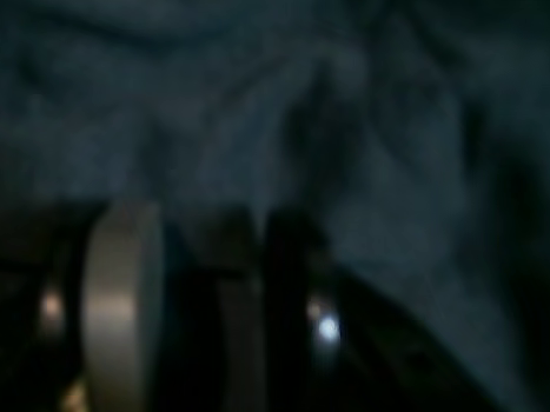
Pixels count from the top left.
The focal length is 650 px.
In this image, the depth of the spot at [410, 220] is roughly 4.5 inches.
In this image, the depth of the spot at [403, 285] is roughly 4.4 inches.
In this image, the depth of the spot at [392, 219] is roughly 4.5 inches.
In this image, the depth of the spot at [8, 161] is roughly 4.3 inches.
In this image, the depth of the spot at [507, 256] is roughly 4.6 inches.
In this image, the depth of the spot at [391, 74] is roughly 4.7 inches.
